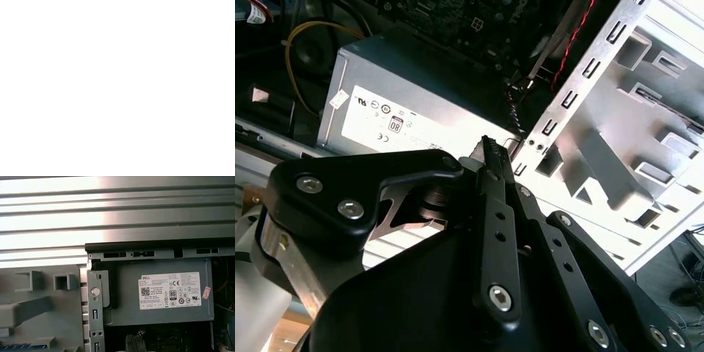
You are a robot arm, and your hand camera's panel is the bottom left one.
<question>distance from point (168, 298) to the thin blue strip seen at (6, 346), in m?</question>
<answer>Best guess: 0.339 m.</answer>
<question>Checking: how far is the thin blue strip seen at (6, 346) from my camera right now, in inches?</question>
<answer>14.0 in.</answer>
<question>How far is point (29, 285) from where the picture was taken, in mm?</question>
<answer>The camera is 373 mm from point (29, 285).</answer>
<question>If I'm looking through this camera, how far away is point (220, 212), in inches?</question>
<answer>That's 15.2 in.</answer>
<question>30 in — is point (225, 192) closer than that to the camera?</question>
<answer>Yes.</answer>
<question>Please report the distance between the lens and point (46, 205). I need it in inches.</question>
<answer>About 15.5 in from the camera.</answer>
